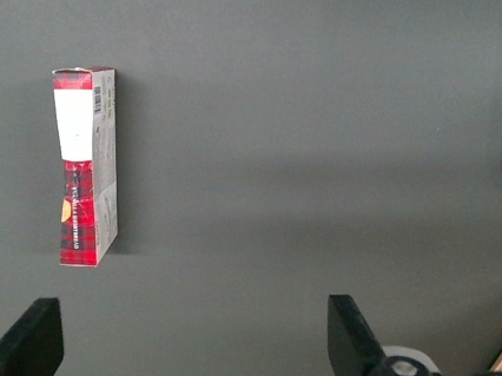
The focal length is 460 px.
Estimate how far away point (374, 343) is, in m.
0.110
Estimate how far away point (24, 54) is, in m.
0.519
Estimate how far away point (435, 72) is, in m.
0.531
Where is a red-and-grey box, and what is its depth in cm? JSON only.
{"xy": [84, 90], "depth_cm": 43.0}
